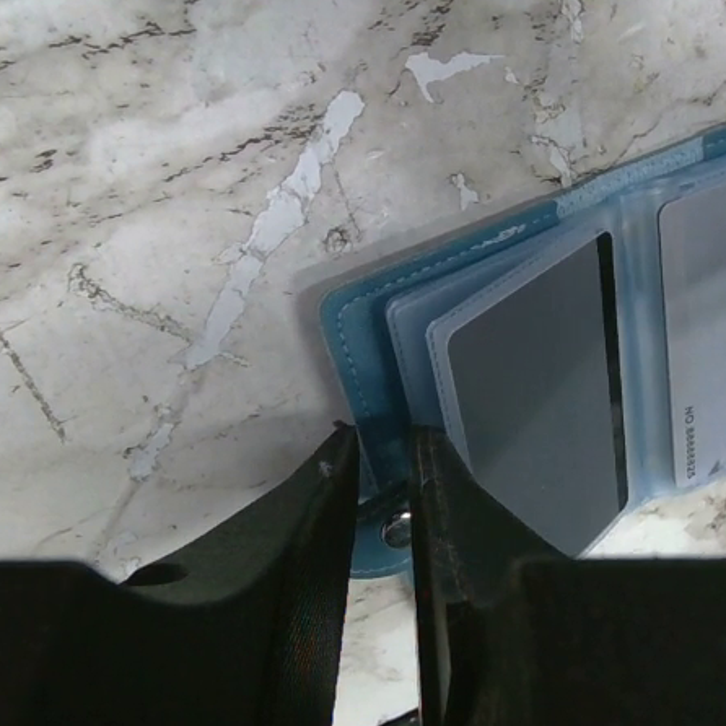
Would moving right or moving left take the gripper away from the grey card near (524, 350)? Left
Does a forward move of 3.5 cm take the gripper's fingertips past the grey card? Yes
